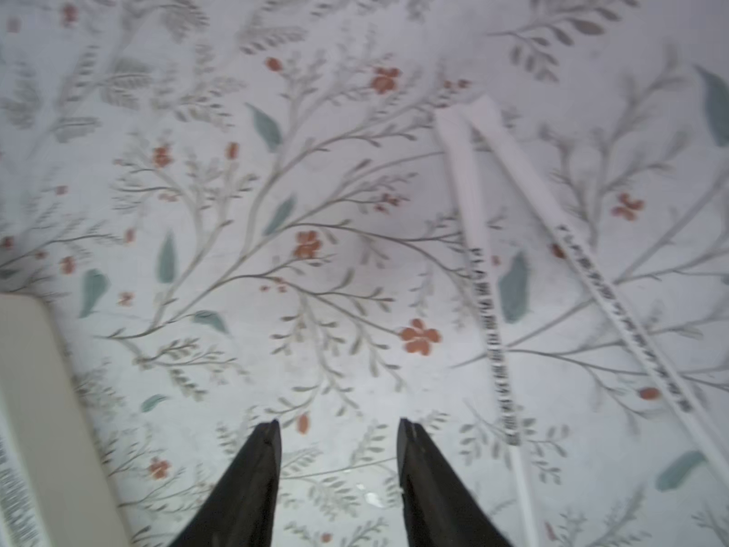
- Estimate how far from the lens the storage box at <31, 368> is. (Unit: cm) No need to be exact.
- I'd say 18 centimetres.
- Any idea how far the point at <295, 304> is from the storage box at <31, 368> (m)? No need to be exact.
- Roughly 0.18 metres in a straight line.
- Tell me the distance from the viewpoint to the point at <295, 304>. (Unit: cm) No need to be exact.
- About 17 centimetres.
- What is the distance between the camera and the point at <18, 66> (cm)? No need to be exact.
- That's 19 centimetres.
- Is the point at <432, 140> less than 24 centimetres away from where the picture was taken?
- Yes.
